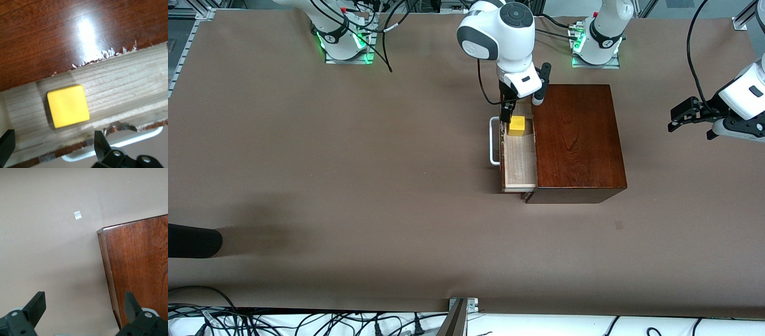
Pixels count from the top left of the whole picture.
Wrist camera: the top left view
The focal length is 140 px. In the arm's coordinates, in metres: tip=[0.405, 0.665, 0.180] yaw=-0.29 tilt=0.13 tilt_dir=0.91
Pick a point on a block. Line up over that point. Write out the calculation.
Block: pixel (67, 105)
Going straight down, the gripper lands at: (56, 129)
Offset right in the image ~ 0.016 m
Offset up in the image ~ 0.031 m
Image right, in the arm's axes = (cos(yaw), sin(yaw)) = (cos(-0.29), sin(-0.29)) = (0.958, -0.286)
Image up, in the arm's axes = (-sin(yaw), cos(yaw)) = (0.286, 0.958)
Move = offset right * image right + offset up * image up = 0.016 * (0.958, -0.286) + 0.031 * (0.286, 0.958) = (0.024, 0.025) m
Goal = tip + move = (0.405, 0.665) + (0.024, 0.025) = (0.429, 0.690) m
Length of the move = sqrt(0.024**2 + 0.025**2) = 0.035 m
Lined up before moving (within 0.02 m)? 0.035 >= 0.02, so no
